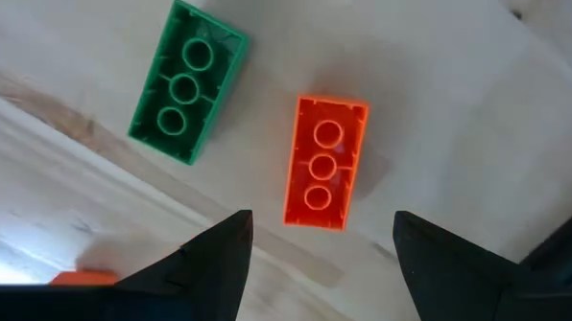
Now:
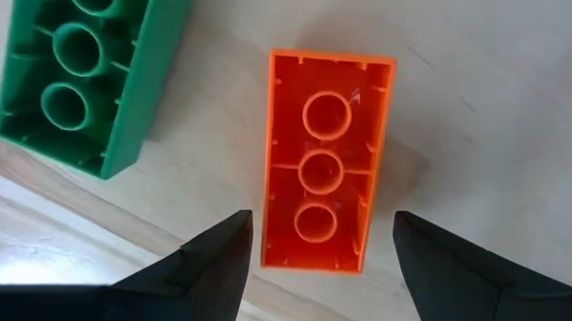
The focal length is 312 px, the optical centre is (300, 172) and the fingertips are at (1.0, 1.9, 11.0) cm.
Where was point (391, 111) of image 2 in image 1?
[366, 132]
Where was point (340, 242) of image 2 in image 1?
[332, 210]
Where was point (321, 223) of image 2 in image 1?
[321, 198]
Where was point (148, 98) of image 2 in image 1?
[217, 115]
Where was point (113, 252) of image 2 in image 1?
[182, 217]
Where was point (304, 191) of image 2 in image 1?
[312, 177]
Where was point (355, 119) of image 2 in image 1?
[344, 137]
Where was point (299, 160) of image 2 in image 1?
[310, 159]
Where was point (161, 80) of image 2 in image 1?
[224, 103]
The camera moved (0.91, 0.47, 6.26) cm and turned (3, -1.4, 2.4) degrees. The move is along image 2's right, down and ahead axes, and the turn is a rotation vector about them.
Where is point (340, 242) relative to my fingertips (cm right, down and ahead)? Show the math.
Match in image 1: (332, 210)
Lens distortion: small
Corrected for the turn = (332, 210) rotated by (-3, 1.4, -2.4) degrees = (342, 225)
Shift in y = 225 - 242 = -17 px
Pixels from centre = 225 - 172 = 53 px
Depth = (focal length * move down - pixels from centre * move ahead) / shift = (312 * 0.47 - 53 * 6.26) / (-17) = (146.64 - 331.78) / (-17) = -185.14 / (-17) = 10.9 cm
Right of the camera = (x - centre x) * depth / focal length = (340 - 300) * 10.9 / 312 = 1.4 cm
Down from the camera = (y - centre y) * depth / focal length = (242 - 172) * 10.9 / 312 = 2.4 cm
From the fingertips = (right, down, depth) - fingertips = (1.4, 2.4, 10.9) - (1.0, 1.9, 11.0) = (0.4, 0.5, -0.1) cm
If I closed now, would that point be between the fingertips? yes
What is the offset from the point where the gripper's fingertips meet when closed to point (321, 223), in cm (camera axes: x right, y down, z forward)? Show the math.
Match in image 1: (321, 198)
Lens distortion: small, but the parallax is too slight for a reliable depth
Depth by eye: about 10.1 cm
Right of the camera = (x - centre x) * depth / focal length = (321 - 300) * 10.1 / 312 = 0.7 cm
Down from the camera = (y - centre y) * depth / focal length = (223 - 172) * 10.1 / 312 = 1.7 cm
From the fingertips = (right, down, depth) - fingertips = (0.7, 1.7, 10.1) - (1.0, 1.9, 11.0) = (-0.3, -0.2, -0.9) cm
If I closed now, would that point be between the fingertips? yes
